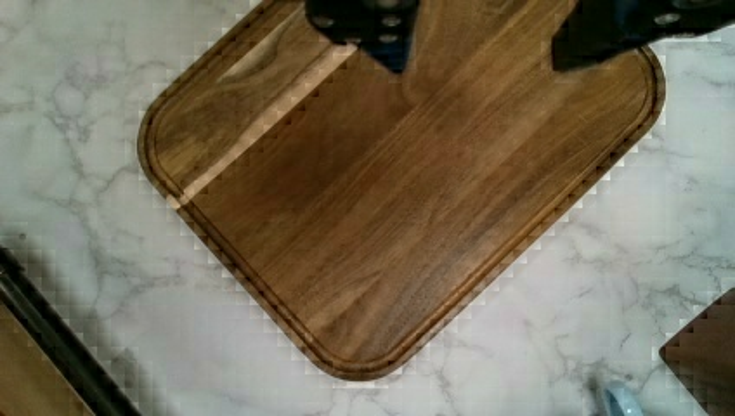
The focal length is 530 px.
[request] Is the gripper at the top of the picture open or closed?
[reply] The gripper is open.
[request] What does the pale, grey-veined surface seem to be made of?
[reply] Marble or a marble-look material
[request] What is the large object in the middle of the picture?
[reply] A cutting board
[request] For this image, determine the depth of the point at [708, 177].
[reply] Roughly 45.4 centimetres.
